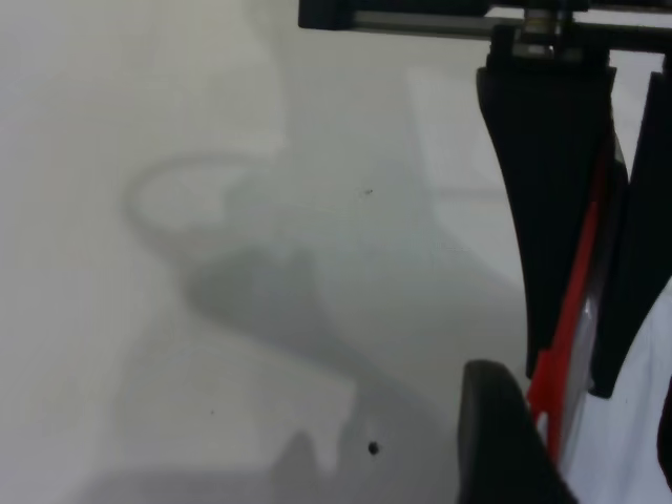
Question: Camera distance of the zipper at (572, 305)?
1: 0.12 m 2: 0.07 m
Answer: 1

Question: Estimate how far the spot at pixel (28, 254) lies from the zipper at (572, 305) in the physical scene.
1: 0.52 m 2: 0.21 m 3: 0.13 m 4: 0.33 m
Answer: 2

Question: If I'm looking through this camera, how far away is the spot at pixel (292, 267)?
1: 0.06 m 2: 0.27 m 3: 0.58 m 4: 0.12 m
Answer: 2

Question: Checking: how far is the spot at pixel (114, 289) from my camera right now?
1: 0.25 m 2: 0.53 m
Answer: 1

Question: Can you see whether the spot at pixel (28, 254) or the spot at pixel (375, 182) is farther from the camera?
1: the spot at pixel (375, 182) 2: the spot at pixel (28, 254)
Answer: 1

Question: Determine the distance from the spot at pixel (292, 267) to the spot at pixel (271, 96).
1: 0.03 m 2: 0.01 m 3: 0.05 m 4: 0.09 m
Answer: 4

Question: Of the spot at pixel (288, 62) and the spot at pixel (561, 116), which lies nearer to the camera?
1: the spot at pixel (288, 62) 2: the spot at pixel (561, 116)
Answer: 2

